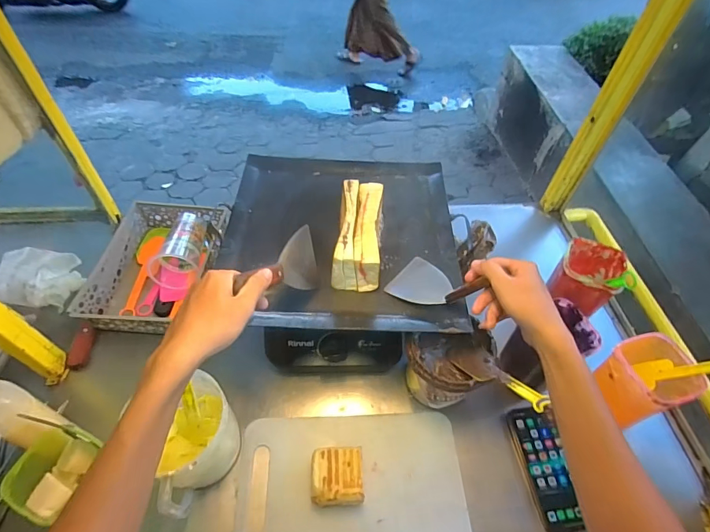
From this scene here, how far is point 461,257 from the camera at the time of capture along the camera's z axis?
664 millimetres

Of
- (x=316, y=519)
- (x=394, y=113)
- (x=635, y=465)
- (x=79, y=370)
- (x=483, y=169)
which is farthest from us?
(x=394, y=113)

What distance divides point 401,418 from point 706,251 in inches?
56.29

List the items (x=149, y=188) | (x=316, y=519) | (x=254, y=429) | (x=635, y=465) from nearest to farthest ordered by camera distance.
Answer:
(x=635, y=465) → (x=316, y=519) → (x=254, y=429) → (x=149, y=188)

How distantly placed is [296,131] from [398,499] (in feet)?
8.075

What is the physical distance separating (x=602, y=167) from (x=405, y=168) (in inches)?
46.99

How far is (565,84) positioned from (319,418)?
7.310 feet

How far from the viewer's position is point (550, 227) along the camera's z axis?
941mm

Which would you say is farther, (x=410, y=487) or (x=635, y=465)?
(x=410, y=487)

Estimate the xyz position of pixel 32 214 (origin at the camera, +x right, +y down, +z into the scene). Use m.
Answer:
(-0.639, -0.103, 0.786)

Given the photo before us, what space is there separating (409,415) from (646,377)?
0.363 metres

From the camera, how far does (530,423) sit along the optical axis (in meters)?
0.628

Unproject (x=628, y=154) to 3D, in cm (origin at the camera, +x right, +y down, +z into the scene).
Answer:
(118.2, -48.3, 171.1)

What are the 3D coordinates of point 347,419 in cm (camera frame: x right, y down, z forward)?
(-1.2, 24.2, 62.5)

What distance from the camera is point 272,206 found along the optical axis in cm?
72.8

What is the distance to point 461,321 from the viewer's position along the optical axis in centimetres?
58.5

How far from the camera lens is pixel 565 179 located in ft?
2.869

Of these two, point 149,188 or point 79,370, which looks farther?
point 149,188

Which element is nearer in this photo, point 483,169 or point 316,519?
point 316,519

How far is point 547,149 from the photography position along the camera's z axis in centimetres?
200.1

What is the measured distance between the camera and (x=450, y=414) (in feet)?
2.118

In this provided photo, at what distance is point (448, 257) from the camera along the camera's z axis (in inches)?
25.75

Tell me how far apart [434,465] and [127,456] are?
17.10 inches
